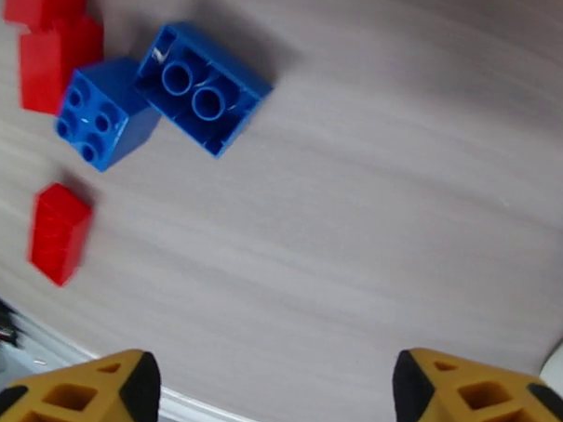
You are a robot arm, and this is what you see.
Suppose I mirror this picture across its horizontal axis. Would the blue lego at (191, 79) then appear on the right or left? Answer in JSON. Answer: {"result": "left"}
Measured horizontally, which is nearer the right border of the photo: the blue lego at (191, 79) or the blue brick at (105, 120)? Answer in JSON. Answer: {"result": "the blue lego"}
